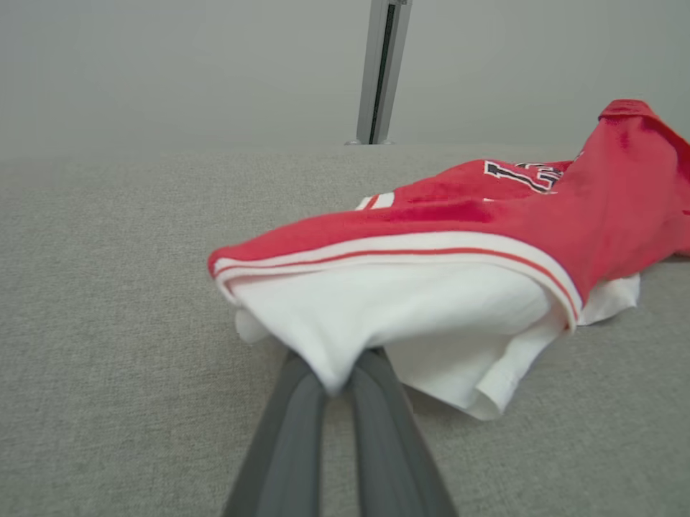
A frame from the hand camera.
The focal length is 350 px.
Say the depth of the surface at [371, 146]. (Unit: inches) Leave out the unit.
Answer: 15.7
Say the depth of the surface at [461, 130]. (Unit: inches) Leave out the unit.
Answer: 29.7
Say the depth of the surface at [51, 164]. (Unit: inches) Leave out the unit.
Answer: 12.6
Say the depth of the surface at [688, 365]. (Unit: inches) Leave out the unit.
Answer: 7.2
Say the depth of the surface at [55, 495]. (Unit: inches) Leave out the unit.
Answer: 4.7
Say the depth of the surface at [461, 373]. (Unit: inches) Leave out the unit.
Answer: 5.2
